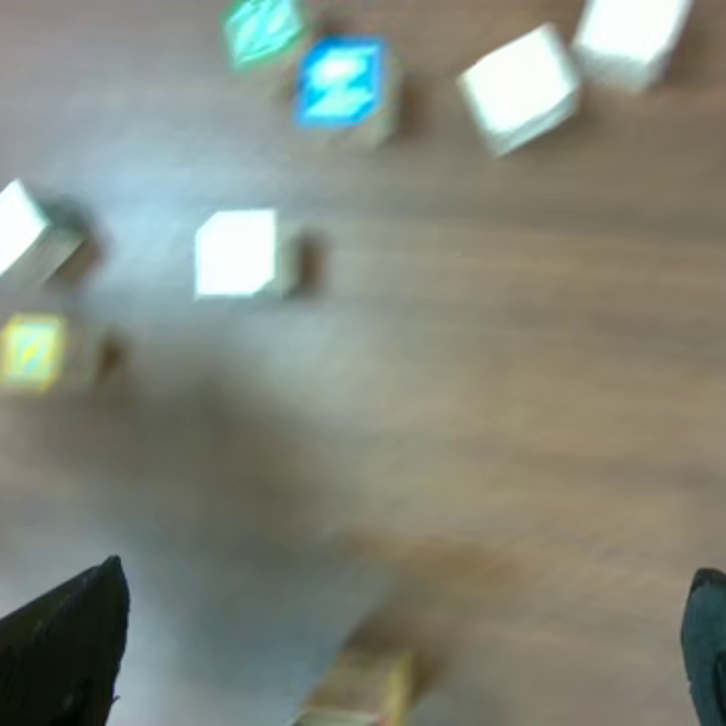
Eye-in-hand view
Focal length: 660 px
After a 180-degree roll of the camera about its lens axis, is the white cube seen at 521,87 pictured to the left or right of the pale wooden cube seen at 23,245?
left
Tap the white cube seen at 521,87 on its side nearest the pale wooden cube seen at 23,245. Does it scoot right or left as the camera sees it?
right
